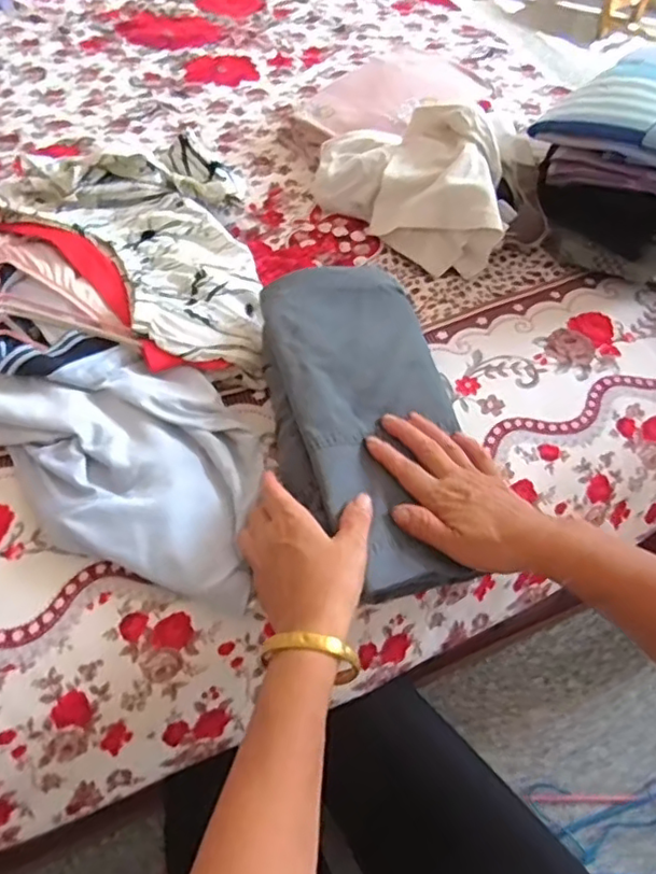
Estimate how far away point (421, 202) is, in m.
0.694
